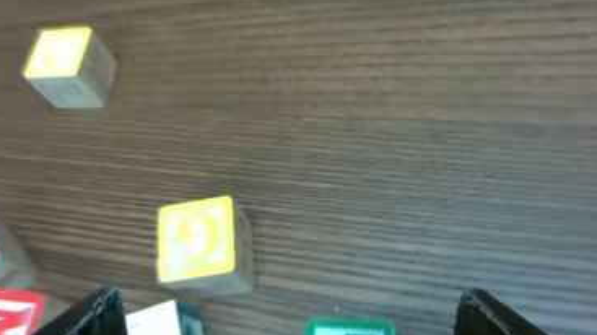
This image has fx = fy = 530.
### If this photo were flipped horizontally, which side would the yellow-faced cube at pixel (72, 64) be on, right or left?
right

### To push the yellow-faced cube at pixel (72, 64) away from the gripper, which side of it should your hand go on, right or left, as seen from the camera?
right

